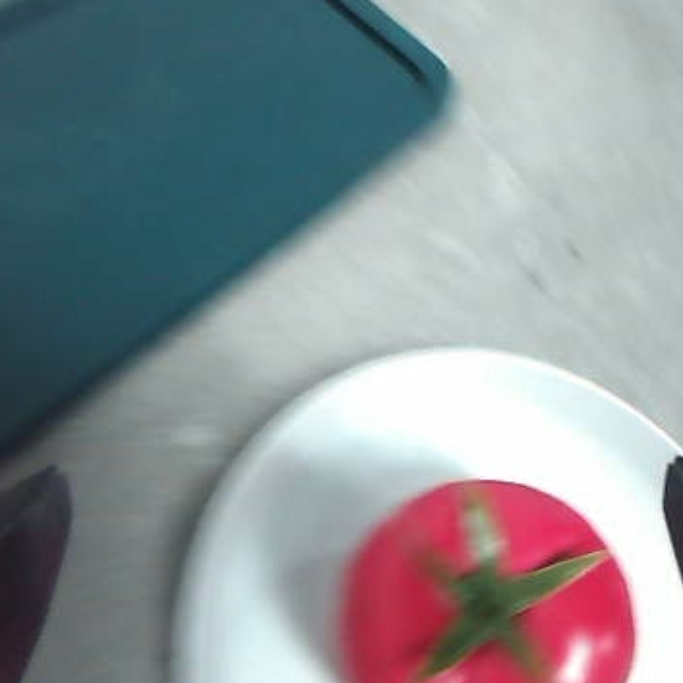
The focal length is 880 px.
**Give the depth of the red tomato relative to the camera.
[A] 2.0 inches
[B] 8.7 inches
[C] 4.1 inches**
B

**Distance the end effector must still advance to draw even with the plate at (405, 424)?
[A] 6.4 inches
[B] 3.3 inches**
A

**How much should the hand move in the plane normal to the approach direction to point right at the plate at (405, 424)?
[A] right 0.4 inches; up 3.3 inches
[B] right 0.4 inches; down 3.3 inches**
B

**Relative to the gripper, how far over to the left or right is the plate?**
Right 0.4 inches

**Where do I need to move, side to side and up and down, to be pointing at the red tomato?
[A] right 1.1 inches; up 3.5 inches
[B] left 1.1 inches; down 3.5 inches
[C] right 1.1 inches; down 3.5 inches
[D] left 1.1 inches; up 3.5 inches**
C

